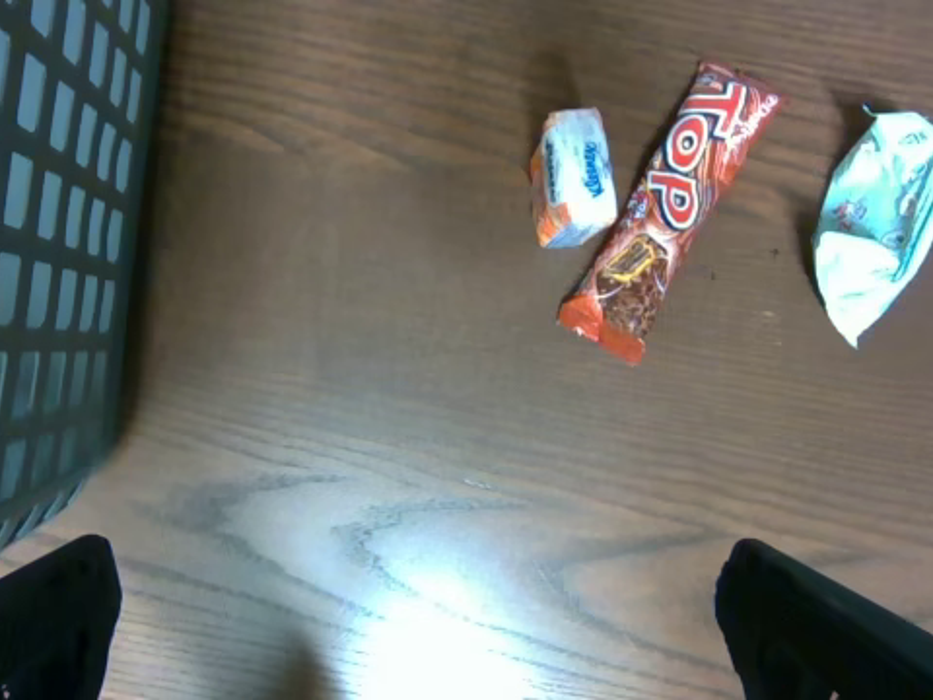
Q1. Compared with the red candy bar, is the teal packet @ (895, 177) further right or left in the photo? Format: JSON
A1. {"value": "right"}

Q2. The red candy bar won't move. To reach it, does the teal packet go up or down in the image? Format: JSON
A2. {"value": "down"}

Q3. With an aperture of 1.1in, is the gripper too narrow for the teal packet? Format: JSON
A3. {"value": true}

